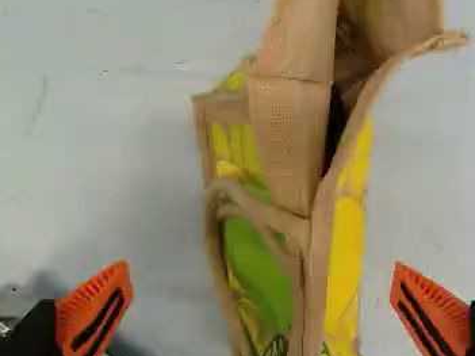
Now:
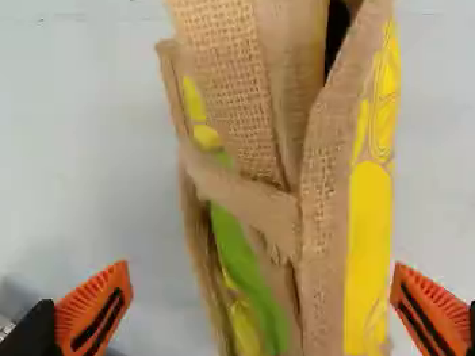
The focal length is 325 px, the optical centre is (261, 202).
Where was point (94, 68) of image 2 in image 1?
[141, 109]
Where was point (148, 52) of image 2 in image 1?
[185, 100]
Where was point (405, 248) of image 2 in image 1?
[373, 264]
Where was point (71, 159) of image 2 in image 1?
[113, 177]
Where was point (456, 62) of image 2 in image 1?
[415, 126]
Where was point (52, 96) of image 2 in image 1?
[104, 128]
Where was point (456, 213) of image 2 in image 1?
[413, 238]
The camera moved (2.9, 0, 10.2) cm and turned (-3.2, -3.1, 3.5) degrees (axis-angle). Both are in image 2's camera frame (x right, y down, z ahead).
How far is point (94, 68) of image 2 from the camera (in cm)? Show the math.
In image 1: (141, 109)
Lens distortion: small
With the camera's turn undone = (141, 109) rotated by (3.2, 3.1, -3.5) degrees = (153, 98)
Disparity in x = 153 - 94 = 59 px
Pixels from centre = 153 - 261 = -108 px
Depth = (focal length * move right - pixels from centre * move ahead) / disparity = (325 * 2.9 - (-108) * 10.2) / 59 = (942.5 - (-1101.6)) / 59 = 2044.1 / 59 = 34.6 cm
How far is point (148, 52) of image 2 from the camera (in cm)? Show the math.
In image 1: (185, 100)
Lens distortion: small
With the camera's turn undone = (185, 100) rotated by (3.2, 3.1, -3.5) degrees = (195, 85)
Disparity in x = 195 - 148 = 47 px
Pixels from centre = 195 - 261 = -66 px
Depth = (focal length * move right - pixels from centre * move ahead) / disparity = (325 * 2.9 - (-66) * 10.2) / 47 = (942.5 - (-673.2)) / 47 = 1615.7 / 47 = 34.4 cm
